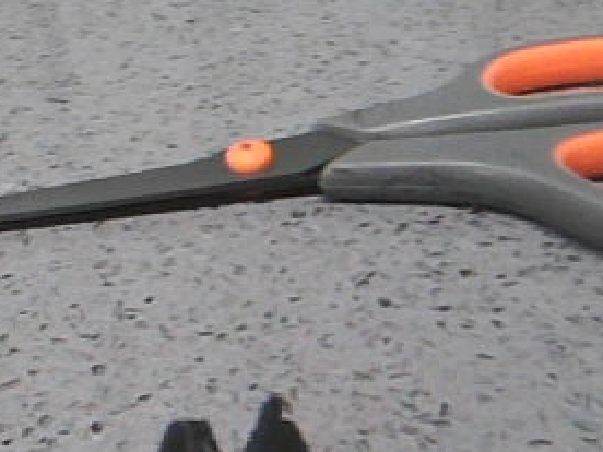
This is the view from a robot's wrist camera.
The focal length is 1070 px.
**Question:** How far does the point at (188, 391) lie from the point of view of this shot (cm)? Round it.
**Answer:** 19 centimeters

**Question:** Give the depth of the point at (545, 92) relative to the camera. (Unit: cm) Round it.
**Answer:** 25 centimeters

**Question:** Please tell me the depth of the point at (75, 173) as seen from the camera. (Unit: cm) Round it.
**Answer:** 25 centimeters

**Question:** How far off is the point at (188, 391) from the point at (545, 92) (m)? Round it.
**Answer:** 0.11 meters

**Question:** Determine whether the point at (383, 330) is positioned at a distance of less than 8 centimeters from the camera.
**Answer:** No

